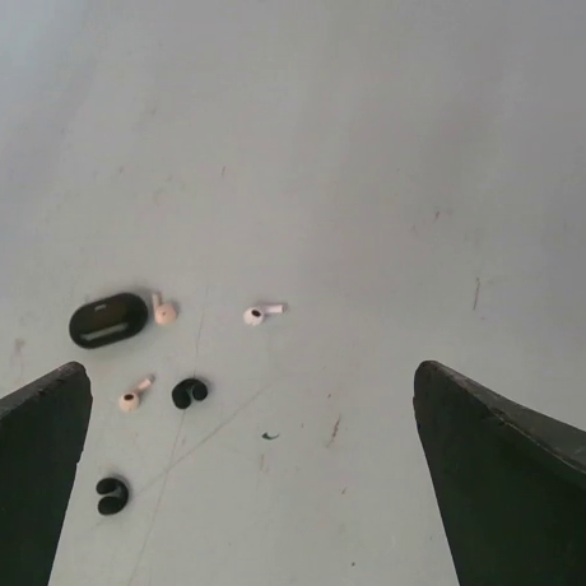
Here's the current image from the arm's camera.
**Left of the end effector or right of it, where's the black earbud @ (114, 491)?**
left

**Exercise: find the lateral displacement from the fingertips to the white stemmed earbud @ (162, 308). No need to be exact. Write numbers in words.**
seven centimetres to the left

**How much approach distance remains between the fingertips and the black earbud @ (114, 491)? No need to be exact. Write numbers in words.**
seven centimetres

**The white stemmed earbud @ (162, 308) is how far from the camera? No need to be exact. Write numbers in words.**
forty-four centimetres

